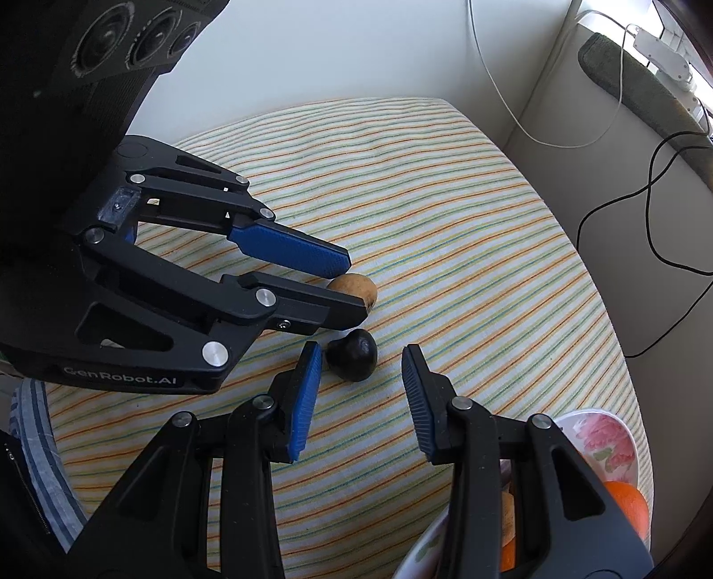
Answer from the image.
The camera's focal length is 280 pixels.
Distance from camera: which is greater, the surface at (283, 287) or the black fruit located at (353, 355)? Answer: The black fruit located at (353, 355)
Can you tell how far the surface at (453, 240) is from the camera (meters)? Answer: ~0.161m
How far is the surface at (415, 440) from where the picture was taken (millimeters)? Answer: ~110mm
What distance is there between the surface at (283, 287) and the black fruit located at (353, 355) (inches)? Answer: ~1.8in
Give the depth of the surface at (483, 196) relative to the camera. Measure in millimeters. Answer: ~183mm
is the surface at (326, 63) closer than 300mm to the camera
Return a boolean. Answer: True
